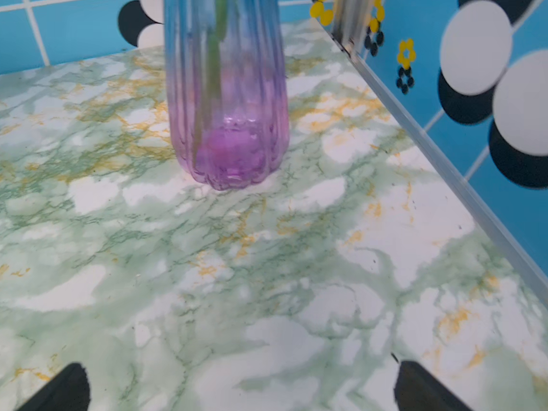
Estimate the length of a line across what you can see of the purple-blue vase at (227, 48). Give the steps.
Actual size ~ 8.5 cm
Edge pixels: (164, 53), (282, 45)
Size in the image = sqrt((282 - 164)**2 + (53 - 45)**2) = 118 px
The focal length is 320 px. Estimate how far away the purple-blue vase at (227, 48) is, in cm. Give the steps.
Depth = focal length * actual size / size in the image = 320 * 8.5 / 118 = 23.1 cm
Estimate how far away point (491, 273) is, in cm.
24.1
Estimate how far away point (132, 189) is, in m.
0.29
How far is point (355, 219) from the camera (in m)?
0.27
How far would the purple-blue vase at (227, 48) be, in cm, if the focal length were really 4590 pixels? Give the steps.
Depth = focal length * actual size / size in the image = 4590 * 8.5 / 118 = 330.6 cm
